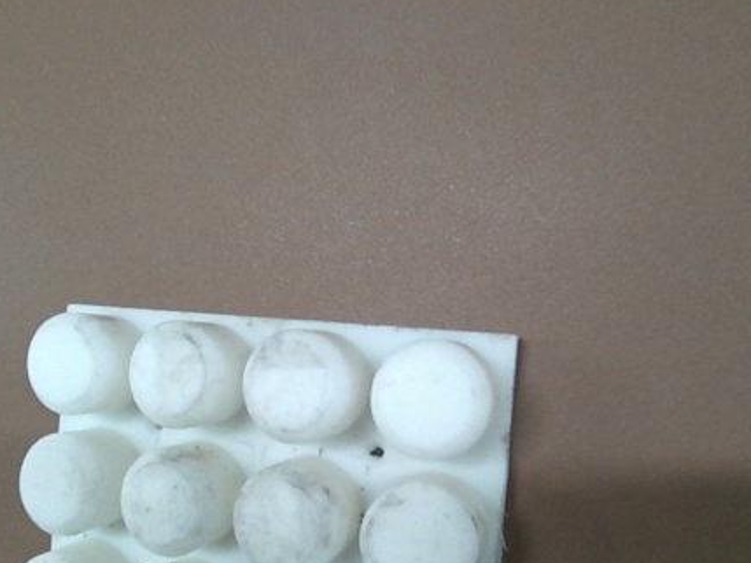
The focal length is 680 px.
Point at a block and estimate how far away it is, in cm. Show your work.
Location: (312, 469)
Edges: (46, 531), (500, 562)
Apparent span = sqrt((500 - 46)^2 + (562 - 531)^2) = 455 px
Physical span ≈ 11.0 cm
Distance from the camera = focal length * physical span / apparent span = 680 * 11.0 / 455 = 16.4 cm
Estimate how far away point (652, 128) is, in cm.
15.5
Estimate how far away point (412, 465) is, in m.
0.153
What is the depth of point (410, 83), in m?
0.172
